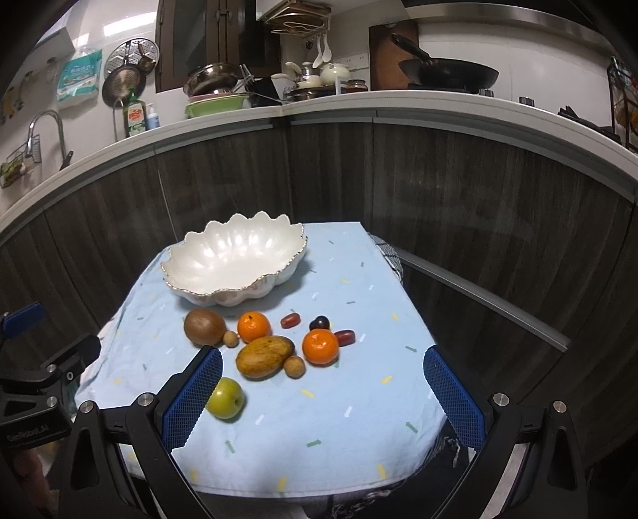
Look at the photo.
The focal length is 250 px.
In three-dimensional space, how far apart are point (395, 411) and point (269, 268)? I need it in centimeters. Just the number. 34.4
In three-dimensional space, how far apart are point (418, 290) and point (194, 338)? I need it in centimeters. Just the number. 52.3
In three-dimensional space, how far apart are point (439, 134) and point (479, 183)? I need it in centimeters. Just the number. 12.2
